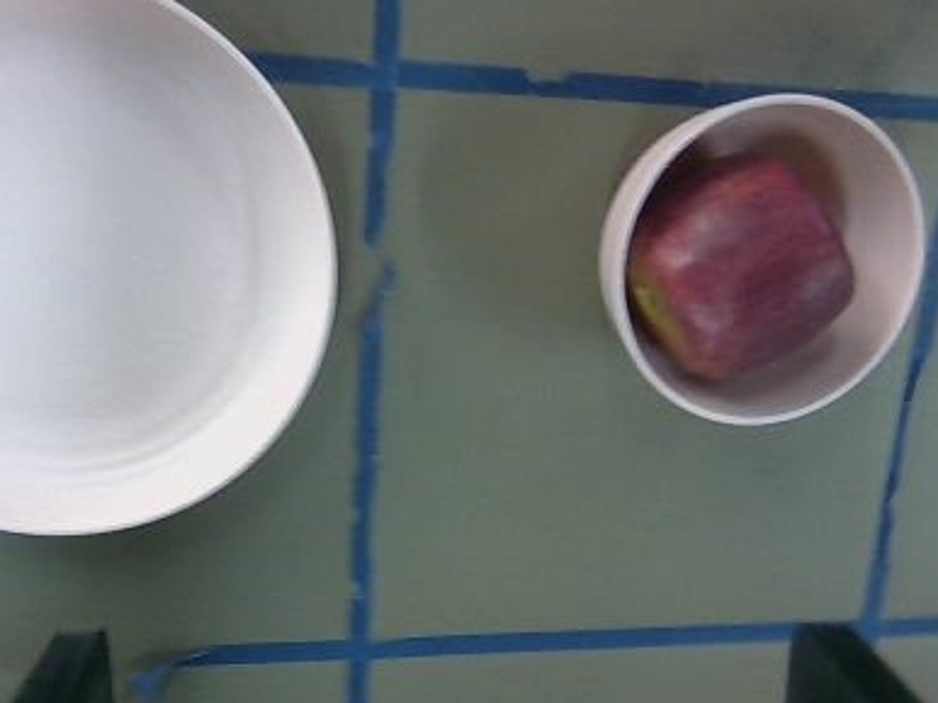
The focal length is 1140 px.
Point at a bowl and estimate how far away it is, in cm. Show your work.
Location: (844, 156)
Endpoints: (763, 96), (763, 424)
Size in the image = 424 - 96 = 328 px
Physical size ≈ 11.4 cm
Depth = focal length · physical size / size in the image = 1140 · 11.4 / 328 = 39.6 cm
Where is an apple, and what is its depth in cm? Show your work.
Location: (737, 259)
Endpoints: (638, 312), (829, 217)
Size in the image = √((829 - 638)² + (312 - 217)²) = 213 px
Physical size ≈ 7.2 cm
Depth = focal length · physical size / size in the image = 1140 · 7.2 / 213 = 38.5 cm
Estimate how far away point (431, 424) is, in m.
0.42
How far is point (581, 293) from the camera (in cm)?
41.8
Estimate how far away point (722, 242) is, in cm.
38.5
